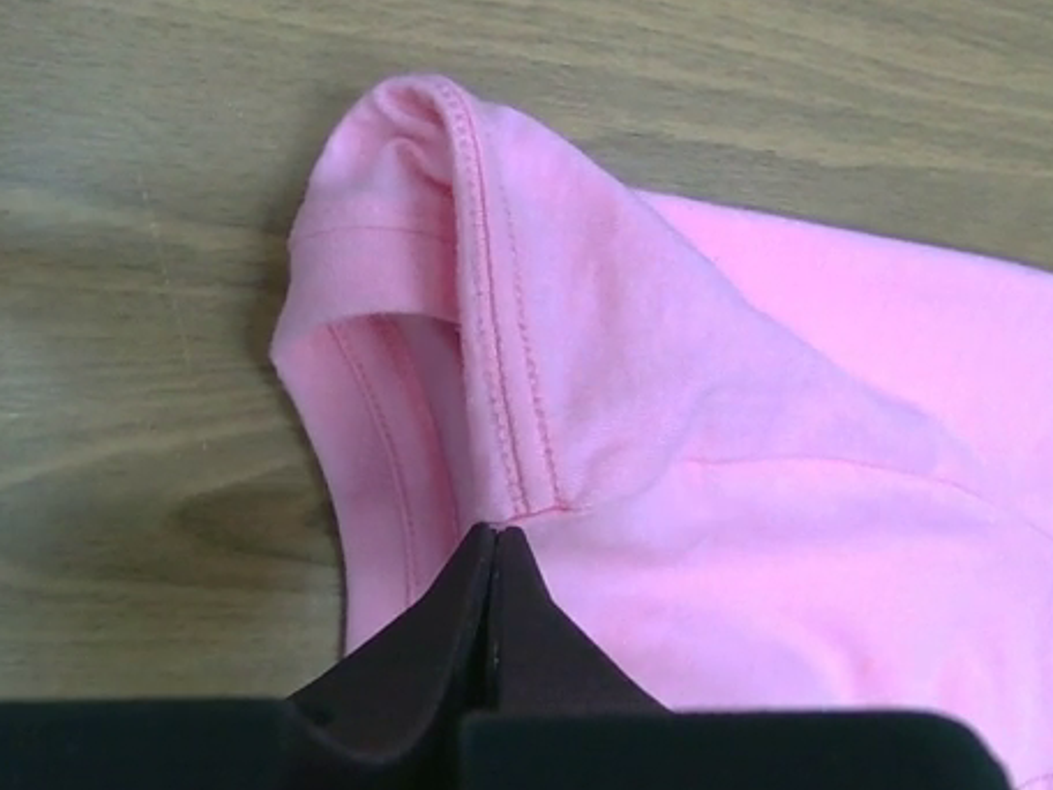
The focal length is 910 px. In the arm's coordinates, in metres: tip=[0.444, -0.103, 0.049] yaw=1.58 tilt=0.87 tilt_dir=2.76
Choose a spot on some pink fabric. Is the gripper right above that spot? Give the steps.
Pink fabric: at (811, 463)
Where the gripper would land: (457, 513)
Offset right in the image ≈ 0.089 m
Offset up in the image ≈ 0.003 m
Image right, in the arm's axes = (cos(yaw), sin(yaw)) = (cos(1.58), sin(1.58)) = (-0.009, 1.000)
Image up, in the arm's axes = (-sin(yaw), cos(yaw)) = (-1.000, -0.009)
Move = offset right * image right + offset up * image up = 0.089 * (-0.009, 1.000) + 0.003 * (-1.000, -0.009) = (-0.004, 0.089) m
New position = tip + move = (0.444, -0.103) + (-0.004, 0.089) = (0.440, -0.014) m
Length of the move = sqrt((-0.004)^2 + 0.089^2) = 0.089 m
Lined up (within 0.02 m)? 0.089 >= 0.02, so no
